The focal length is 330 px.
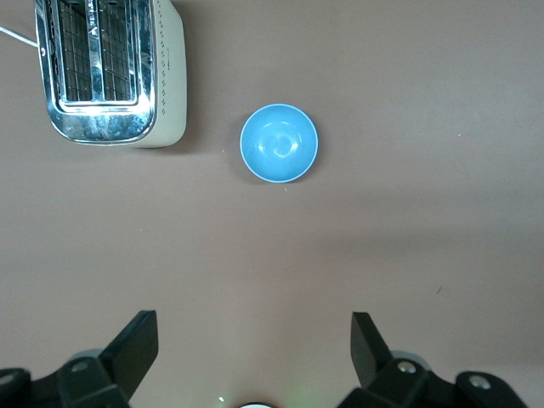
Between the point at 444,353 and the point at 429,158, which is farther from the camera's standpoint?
the point at 444,353

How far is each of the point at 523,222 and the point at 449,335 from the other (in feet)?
0.89

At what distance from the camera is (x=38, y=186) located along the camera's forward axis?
637 millimetres

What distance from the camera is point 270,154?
0.60 meters

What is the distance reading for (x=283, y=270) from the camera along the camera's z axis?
66.0 cm

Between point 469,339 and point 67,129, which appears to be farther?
point 469,339

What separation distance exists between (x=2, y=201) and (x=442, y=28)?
896mm

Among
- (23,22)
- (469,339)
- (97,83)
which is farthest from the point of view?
(469,339)

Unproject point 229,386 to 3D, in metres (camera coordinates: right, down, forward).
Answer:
(-0.097, 0.381, 0.698)

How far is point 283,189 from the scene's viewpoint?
638mm

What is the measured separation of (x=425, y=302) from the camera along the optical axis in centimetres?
66.7

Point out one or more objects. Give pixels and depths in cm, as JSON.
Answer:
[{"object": "table", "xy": [255, 328], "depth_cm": 67.8}]

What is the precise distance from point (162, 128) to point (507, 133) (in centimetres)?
62.1

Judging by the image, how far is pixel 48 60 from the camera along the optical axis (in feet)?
1.46

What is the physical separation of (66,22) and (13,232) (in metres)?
0.43

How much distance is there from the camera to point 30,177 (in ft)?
2.08

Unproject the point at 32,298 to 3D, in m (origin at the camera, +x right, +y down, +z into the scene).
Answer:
(-0.498, 0.187, 0.671)

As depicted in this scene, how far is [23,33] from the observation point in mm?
594
